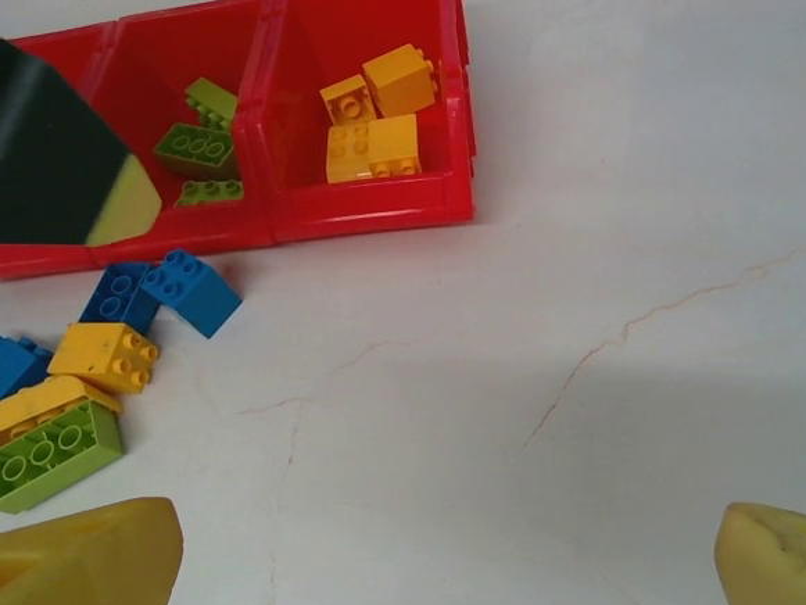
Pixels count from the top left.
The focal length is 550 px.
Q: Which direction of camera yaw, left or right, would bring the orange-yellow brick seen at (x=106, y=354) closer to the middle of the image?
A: left
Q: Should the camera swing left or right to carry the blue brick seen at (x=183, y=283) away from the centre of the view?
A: right
